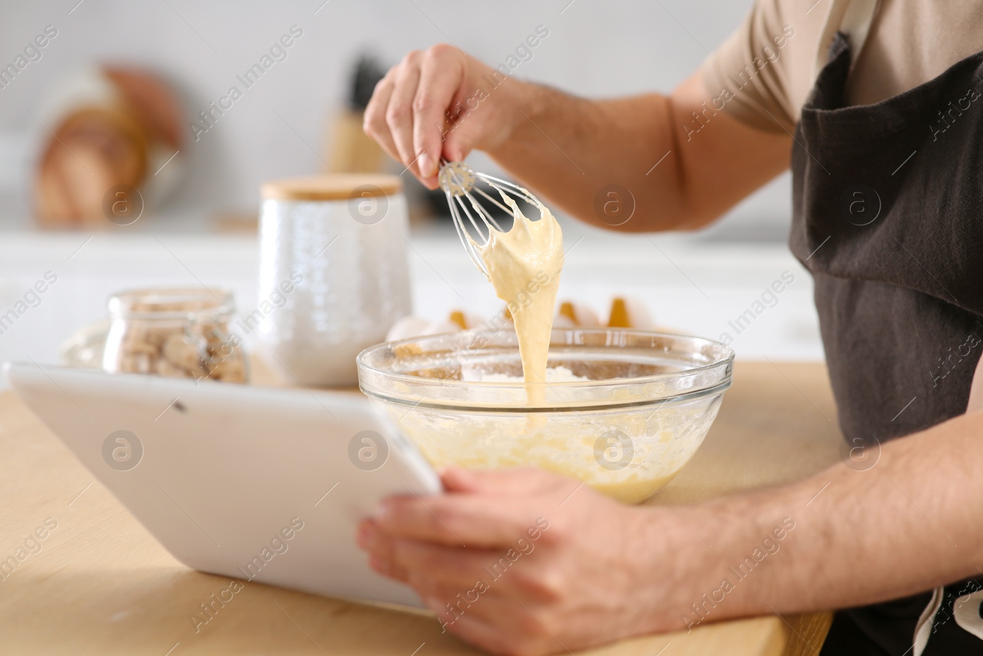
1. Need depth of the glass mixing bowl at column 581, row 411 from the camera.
approx. 0.851 m
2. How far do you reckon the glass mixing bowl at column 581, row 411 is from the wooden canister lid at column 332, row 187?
approx. 0.427 m
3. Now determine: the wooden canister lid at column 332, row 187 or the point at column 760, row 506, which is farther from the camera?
the wooden canister lid at column 332, row 187
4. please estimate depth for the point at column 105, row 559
approx. 0.846 m
